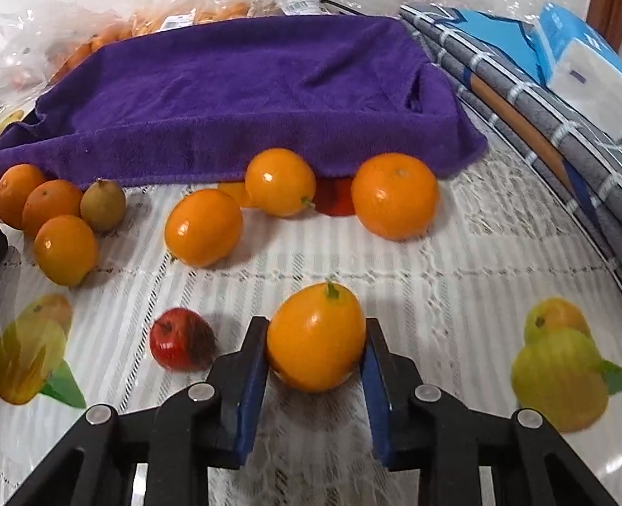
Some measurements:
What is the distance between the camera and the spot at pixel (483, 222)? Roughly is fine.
16cm.
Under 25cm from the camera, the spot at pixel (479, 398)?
Yes.
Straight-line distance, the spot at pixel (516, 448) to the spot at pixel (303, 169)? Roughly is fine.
14cm.
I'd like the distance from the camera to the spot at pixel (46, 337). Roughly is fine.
13cm.
